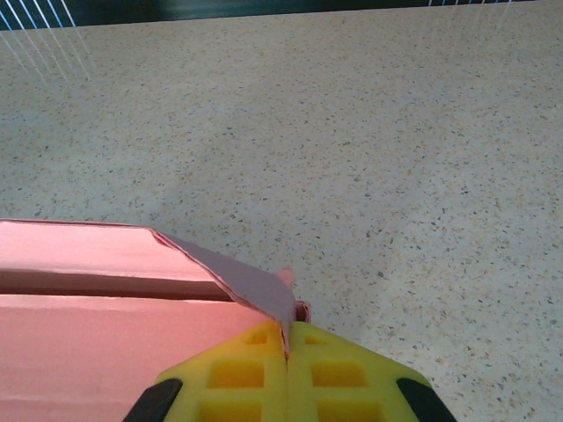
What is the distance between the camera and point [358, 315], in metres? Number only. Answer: 0.205
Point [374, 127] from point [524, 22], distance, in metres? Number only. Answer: 0.301
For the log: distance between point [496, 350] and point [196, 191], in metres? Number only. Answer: 0.226
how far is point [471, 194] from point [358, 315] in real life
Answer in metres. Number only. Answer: 0.135
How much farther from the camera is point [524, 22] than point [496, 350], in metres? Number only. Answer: 0.244
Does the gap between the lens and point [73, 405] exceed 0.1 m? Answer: Yes
